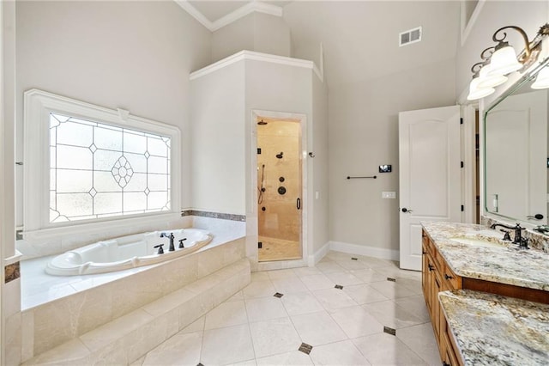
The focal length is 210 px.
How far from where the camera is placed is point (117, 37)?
2480 millimetres

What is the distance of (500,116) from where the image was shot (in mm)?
1905

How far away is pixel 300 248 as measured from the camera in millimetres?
3209

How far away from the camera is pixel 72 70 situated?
2135mm

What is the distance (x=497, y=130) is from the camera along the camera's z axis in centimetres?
195

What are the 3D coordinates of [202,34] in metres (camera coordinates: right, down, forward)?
(-1.19, -2.43, 3.51)

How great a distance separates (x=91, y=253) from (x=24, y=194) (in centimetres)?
75

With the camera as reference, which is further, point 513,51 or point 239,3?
point 239,3

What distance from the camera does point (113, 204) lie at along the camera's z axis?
2.54m

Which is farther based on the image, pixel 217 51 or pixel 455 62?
pixel 217 51

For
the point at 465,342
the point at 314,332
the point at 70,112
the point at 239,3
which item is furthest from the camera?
the point at 239,3

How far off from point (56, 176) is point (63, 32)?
1.41 m

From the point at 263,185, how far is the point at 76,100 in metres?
3.20

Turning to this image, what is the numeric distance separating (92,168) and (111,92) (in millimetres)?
896

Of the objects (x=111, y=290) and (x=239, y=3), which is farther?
(x=239, y=3)

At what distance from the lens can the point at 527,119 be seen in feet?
5.12

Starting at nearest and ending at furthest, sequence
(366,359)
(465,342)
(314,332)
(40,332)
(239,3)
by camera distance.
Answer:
(465,342) < (40,332) < (366,359) < (314,332) < (239,3)

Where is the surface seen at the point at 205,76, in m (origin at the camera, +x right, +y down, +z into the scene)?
(-1.02, -1.58, 3.16)

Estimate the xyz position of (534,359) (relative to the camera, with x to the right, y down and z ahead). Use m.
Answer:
(0.76, 0.51, 0.62)

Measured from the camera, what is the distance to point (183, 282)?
2061mm

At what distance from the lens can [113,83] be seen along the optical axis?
2.46 m

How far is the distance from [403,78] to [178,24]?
3.50 metres

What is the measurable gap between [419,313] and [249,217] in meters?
2.06
